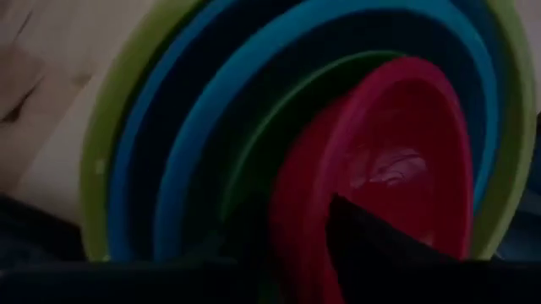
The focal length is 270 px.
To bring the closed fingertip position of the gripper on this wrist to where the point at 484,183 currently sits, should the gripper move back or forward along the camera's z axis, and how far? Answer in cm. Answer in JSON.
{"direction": "forward", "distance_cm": 2.6}

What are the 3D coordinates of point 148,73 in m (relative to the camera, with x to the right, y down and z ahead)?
(-0.035, -0.023, 0.077)

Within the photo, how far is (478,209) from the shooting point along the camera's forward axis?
0.447 feet

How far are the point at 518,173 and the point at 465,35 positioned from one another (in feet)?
0.240

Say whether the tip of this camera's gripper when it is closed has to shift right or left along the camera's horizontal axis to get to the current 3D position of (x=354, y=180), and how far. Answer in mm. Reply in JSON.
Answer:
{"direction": "right", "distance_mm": 26}

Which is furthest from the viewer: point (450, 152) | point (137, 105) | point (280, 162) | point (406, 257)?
point (450, 152)

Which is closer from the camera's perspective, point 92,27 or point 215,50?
point 215,50

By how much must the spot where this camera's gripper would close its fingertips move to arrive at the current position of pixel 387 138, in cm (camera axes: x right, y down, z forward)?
(4.0, -2.6, 0.9)

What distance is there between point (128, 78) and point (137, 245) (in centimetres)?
5.1

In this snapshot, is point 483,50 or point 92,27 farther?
point 92,27

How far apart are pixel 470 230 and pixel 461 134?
0.150 feet

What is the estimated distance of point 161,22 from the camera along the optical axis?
78 millimetres

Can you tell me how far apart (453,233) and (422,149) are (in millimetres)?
42

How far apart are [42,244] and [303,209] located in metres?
0.157

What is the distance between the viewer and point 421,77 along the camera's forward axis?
10.1 centimetres

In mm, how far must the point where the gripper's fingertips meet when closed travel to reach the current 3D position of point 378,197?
41

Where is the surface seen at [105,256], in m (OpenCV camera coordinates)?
(-0.052, 0.032, 0.085)

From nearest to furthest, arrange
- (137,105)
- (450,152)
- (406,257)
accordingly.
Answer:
(406,257)
(137,105)
(450,152)

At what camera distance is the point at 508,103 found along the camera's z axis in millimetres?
124

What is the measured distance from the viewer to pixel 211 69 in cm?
8.2

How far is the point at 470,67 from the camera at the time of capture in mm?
116

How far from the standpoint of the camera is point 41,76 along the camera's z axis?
0.455ft

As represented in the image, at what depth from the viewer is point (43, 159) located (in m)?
0.150

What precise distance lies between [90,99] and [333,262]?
0.486ft

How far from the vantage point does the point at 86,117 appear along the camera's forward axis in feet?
0.492

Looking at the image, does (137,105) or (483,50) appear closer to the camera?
(137,105)

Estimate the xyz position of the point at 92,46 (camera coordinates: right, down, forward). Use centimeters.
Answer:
(-9.4, -5.7, 14.1)
